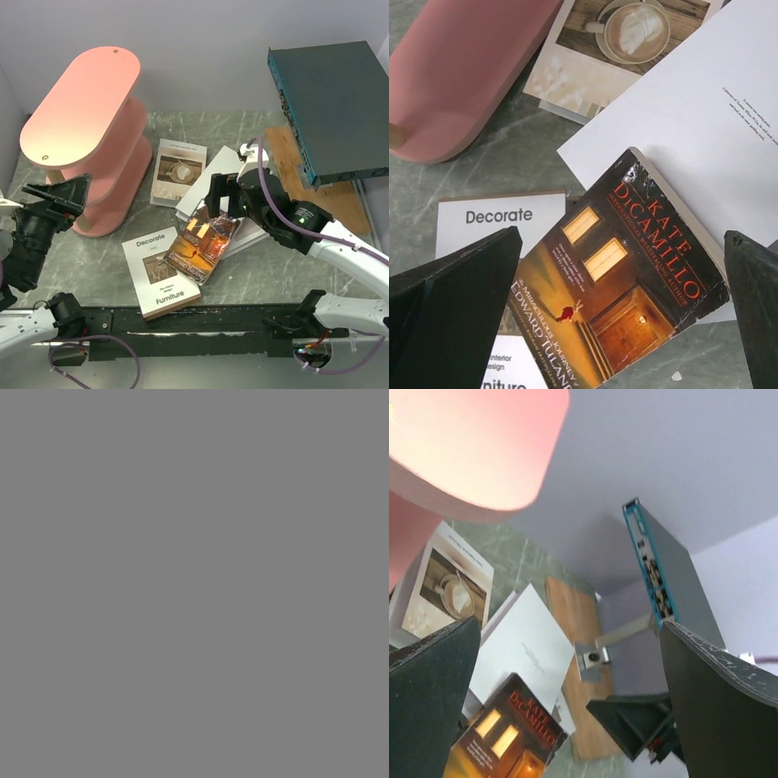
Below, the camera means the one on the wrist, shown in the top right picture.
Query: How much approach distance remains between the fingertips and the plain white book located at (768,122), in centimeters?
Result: about 13.9 cm
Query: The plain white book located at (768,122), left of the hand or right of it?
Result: right
